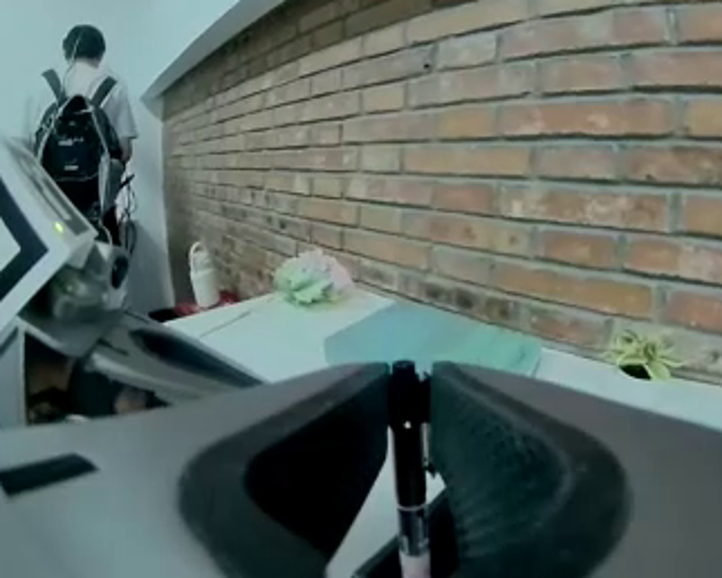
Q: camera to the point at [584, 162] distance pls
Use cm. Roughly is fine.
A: 36 cm.
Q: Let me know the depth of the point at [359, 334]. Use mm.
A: 481 mm.
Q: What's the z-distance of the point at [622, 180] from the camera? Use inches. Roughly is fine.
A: 13 in.
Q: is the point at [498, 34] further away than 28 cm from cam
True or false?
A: True.
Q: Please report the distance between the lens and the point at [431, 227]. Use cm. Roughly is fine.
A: 57 cm.
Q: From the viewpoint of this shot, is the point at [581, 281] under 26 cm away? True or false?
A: False.
